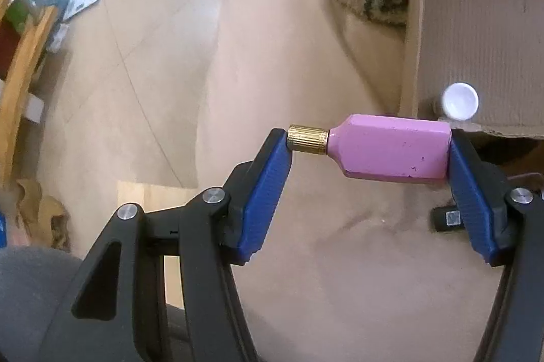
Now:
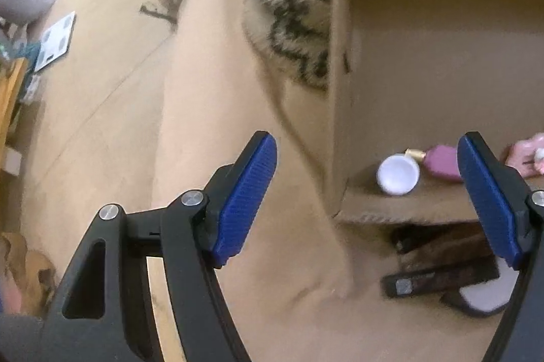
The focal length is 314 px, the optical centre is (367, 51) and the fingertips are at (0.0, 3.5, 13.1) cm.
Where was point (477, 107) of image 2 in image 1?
[529, 53]
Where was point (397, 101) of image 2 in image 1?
[457, 39]
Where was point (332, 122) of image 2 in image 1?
[413, 44]
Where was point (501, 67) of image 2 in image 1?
out of view
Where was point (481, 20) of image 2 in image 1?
out of view
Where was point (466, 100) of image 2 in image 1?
[519, 44]
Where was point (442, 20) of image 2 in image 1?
out of view
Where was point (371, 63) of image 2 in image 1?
[434, 2]
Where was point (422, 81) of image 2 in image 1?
[481, 23]
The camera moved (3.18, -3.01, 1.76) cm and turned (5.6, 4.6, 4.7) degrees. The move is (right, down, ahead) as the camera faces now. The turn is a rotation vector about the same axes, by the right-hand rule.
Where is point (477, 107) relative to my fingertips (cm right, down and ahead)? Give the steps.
Match in image 1: (529, 53)
Lens distortion: too large to triangulate
Depth ≈ 25.5 cm
Right of the camera ≈ 9.5 cm
Down from the camera ≈ 4.8 cm
From the fingertips = (right, down, depth) - fingertips = (9.5, 4.8, 25.5) - (0.0, 3.5, 13.1) = (9.5, 1.3, 12.4) cm
Between the fingers? no
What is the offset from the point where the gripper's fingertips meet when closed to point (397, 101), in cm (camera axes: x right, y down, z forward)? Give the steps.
Match in image 1: (457, 39)
Lens distortion: small
Corrected for the turn = (457, 39) rotated by (-5.6, -4.6, -4.7) degrees = (430, 63)
Shift in y = 63 - 101 = -38 px
Pixels from centre = 63 - 51 = 12 px
Depth = (focal length × move down - pixels from centre × move ahead) / shift = (314 × (-3.01) - 12 × 1.76) / (-38) = (-945.14 - 21.12) / (-38) = -966.26 / (-38) = 25.4 cm
Right of the camera = (x - centre x) × depth / focal length = (397 - 367) × 25.4 / 314 = 2.4 cm
Down from the camera = (y - centre y) × depth / focal length = (101 - 51) × 25.4 / 314 = 4.0 cm
From the fingertips = (right, down, depth) - fingertips = (2.4, 4.0, 25.4) - (0.0, 3.5, 13.1) = (2.4, 0.5, 12.3) cm
Between the fingers? no
